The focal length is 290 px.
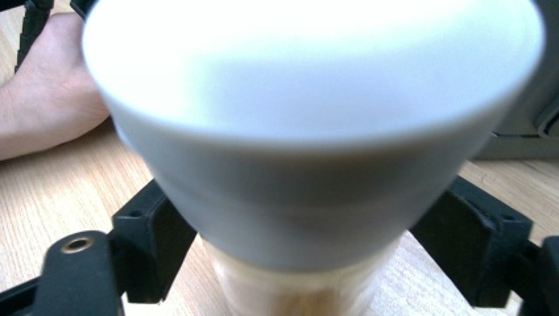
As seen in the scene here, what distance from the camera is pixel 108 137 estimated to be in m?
0.188

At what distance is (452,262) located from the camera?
2.76 inches

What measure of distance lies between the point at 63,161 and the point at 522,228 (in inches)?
8.59

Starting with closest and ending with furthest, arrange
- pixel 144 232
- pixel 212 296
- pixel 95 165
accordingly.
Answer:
pixel 144 232 → pixel 212 296 → pixel 95 165

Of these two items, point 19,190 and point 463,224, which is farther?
point 19,190

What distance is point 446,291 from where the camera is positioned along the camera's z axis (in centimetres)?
12.6

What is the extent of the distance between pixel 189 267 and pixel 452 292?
0.119 meters

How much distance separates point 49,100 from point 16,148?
0.036 m

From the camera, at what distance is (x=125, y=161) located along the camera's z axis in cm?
17.5

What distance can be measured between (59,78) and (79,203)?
0.068 m

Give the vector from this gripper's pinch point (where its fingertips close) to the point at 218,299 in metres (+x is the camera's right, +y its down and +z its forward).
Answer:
(-0.035, 0.055, 0.012)

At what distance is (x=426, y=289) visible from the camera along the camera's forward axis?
127mm

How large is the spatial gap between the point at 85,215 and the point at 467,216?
0.563ft

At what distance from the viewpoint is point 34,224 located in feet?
0.490

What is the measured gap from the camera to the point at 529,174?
0.541 ft

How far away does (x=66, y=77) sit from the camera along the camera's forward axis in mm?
152

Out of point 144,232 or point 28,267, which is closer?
point 144,232

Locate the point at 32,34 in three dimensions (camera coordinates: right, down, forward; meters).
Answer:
(-0.138, -0.069, 0.159)

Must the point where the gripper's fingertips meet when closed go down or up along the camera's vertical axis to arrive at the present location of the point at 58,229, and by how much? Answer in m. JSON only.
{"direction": "down", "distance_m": 0.031}

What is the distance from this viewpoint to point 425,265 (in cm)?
13.3

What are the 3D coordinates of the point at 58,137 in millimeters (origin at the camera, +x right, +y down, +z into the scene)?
(-125, -11, 161)

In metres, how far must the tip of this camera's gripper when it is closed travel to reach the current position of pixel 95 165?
0.135

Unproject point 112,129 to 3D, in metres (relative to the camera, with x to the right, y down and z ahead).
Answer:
(-0.112, -0.019, 0.192)

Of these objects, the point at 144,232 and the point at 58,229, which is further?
the point at 58,229

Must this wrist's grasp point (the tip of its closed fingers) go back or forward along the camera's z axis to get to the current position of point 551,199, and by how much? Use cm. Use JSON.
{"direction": "forward", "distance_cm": 4.3}

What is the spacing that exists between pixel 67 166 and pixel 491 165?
25.5 cm

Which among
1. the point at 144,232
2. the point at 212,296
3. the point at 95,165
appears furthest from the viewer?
the point at 95,165
